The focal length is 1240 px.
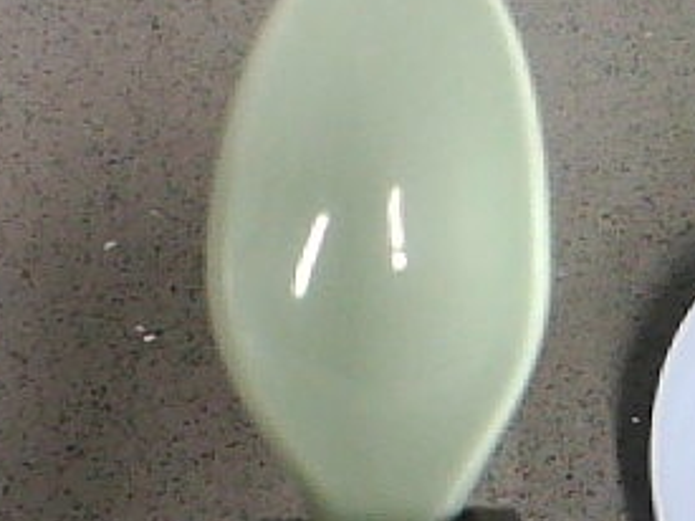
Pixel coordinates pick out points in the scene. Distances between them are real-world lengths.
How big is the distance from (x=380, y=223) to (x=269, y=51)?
23 mm

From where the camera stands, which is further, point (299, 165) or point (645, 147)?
point (645, 147)

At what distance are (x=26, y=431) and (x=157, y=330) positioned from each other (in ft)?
0.175

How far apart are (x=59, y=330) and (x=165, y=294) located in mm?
37

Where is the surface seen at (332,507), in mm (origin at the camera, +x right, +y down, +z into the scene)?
(-1, 23, 117)

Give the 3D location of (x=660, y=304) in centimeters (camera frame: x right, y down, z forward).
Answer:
(11.1, 1.6, 44.0)

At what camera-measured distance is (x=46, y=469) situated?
39.3 cm

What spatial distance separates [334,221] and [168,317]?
12.10 inches

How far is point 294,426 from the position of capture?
0.120 m

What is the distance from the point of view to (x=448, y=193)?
12.2 centimetres

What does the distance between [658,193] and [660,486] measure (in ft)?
0.408

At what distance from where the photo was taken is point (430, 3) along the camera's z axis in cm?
12.9

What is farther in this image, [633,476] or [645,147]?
[645,147]

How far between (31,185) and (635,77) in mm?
234

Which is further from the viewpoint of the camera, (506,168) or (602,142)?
(602,142)

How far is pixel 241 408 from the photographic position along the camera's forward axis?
0.408m

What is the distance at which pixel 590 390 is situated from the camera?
42.1 cm

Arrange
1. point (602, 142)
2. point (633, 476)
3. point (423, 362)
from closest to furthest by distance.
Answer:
point (423, 362)
point (633, 476)
point (602, 142)

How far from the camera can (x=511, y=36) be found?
0.432ft

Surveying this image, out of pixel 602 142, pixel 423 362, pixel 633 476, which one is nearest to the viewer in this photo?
pixel 423 362

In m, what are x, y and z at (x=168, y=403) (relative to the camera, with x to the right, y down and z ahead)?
(-0.058, 0.047, 0.407)

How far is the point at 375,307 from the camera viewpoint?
120 millimetres

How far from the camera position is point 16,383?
0.406 metres
